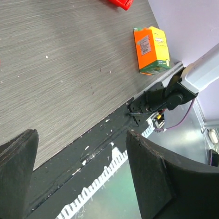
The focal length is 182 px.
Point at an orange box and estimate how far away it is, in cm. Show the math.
Position in the image: (152, 48)
Opposite edges: (149, 27), (155, 74)
Size in the image = √((155 − 149)² + (74 − 27)²) = 47 px
True size ≈ 14.2 cm
Depth = focal length × true size ÷ size in the image = 182 × 14.2 ÷ 47 = 55.0 cm
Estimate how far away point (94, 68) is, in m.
0.471
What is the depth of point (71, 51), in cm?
43.7
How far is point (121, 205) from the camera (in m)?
0.450
